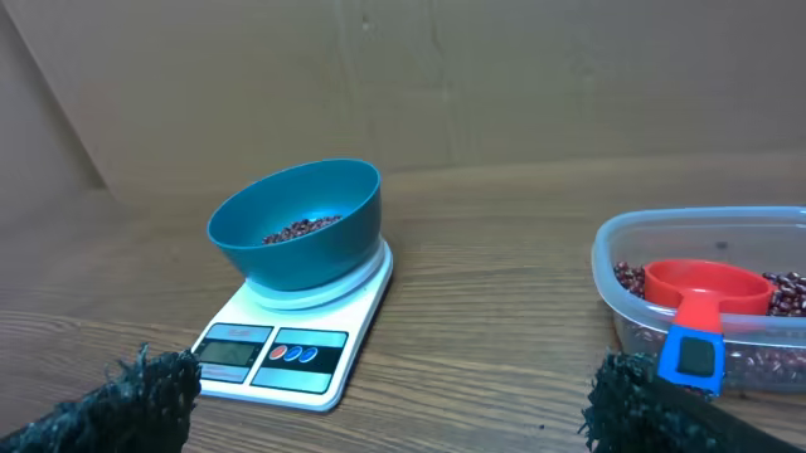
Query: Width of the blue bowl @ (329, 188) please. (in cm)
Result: Roughly 13.6 cm.
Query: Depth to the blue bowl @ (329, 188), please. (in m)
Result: That's 0.464 m.
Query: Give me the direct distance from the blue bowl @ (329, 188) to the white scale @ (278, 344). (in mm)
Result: My estimate is 187 mm.
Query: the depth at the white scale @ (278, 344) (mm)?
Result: The camera is 344 mm from the white scale @ (278, 344).
